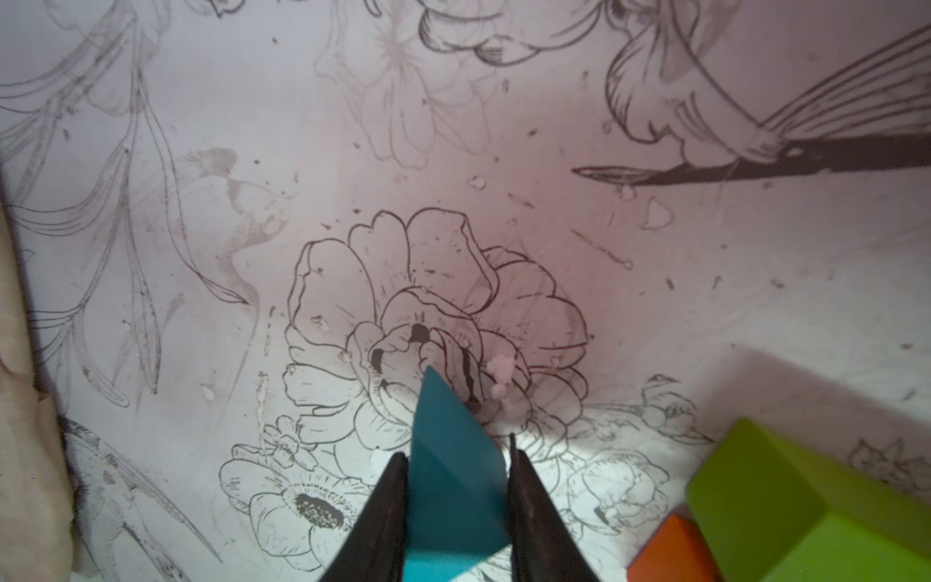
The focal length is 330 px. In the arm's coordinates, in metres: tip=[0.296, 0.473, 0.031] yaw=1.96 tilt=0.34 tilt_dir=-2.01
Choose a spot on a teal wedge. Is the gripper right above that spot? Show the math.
Teal wedge: pixel (454, 496)
Where the gripper would land: (458, 472)
Gap right in the image ≈ 0.002 m
Gap up in the image ≈ 0.004 m
Image right, in the arm's axes = (cos(yaw), sin(yaw)) = (cos(1.96), sin(1.96)) = (-0.379, 0.925)
Image up, in the arm's axes = (-sin(yaw), cos(yaw)) = (-0.925, -0.379)
Move = gap right * image right + gap up * image up = 0.002 * (-0.379, 0.925) + 0.004 * (-0.925, -0.379) = (-0.004, 0.000) m
New position = tip + move = (0.296, 0.473) + (-0.004, 0.000) = (0.292, 0.473) m
Length of the move = sqrt((-0.004)^2 + 0.000^2) = 0.004 m
Lined up (within 0.02 m)? 0.004 < 0.02, so yes
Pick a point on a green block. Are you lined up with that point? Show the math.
Green block: pixel (786, 503)
Where the gripper would land: (458, 472)
Gap right in the image ≈ 0.075 m
Gap up in the image ≈ 0.011 m (measured parallel to the ground, though from here the point appears below the landing spot)
Image right, in the arm's axes = (cos(yaw), sin(yaw)) = (cos(1.96), sin(1.96)) = (-0.379, 0.925)
Image up, in the arm's axes = (-sin(yaw), cos(yaw)) = (-0.925, -0.379)
Move = gap right * image right + gap up * image up = 0.075 * (-0.379, 0.925) + 0.011 * (-0.925, -0.379) = (-0.039, 0.065) m
New position = tip + move = (0.296, 0.473) + (-0.039, 0.065) = (0.257, 0.538) m
Length of the move = sqrt((-0.039)^2 + 0.065^2) = 0.076 m
Lined up (within 0.02 m)? 0.076 >= 0.02, so no
